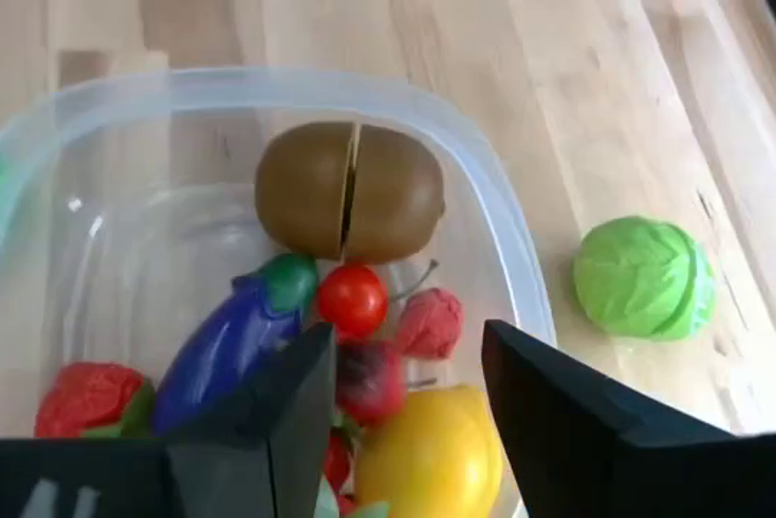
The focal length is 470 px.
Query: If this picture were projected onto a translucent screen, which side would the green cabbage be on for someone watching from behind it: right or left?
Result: left
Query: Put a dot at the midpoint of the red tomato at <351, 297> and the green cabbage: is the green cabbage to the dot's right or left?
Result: right
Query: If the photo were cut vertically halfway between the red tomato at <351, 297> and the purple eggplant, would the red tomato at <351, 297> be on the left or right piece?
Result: right
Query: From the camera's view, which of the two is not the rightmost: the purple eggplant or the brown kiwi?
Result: the purple eggplant
